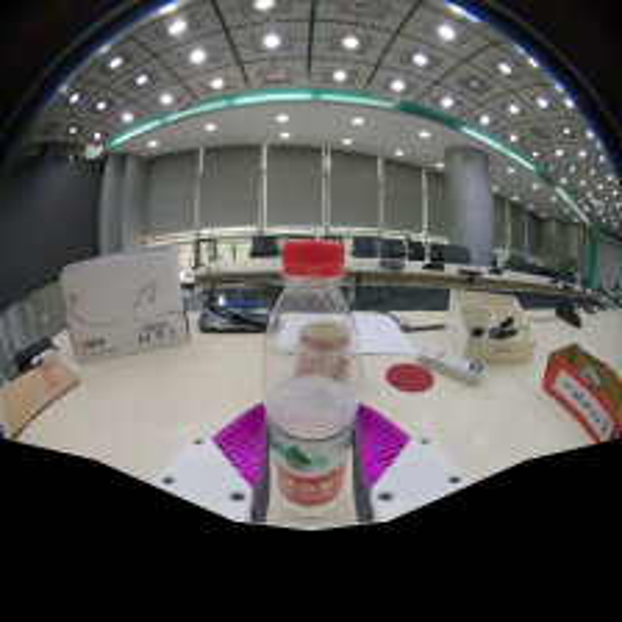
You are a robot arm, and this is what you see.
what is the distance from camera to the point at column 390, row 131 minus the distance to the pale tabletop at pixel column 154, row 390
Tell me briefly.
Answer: Around 2.91 m deeper.
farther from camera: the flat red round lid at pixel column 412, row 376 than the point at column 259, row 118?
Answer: Nope
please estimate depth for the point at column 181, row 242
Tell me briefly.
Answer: 4.45 m.
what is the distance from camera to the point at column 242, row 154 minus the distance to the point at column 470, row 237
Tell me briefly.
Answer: Just about 0.65 m.
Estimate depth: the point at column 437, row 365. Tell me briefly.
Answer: Somewhere near 0.40 m.
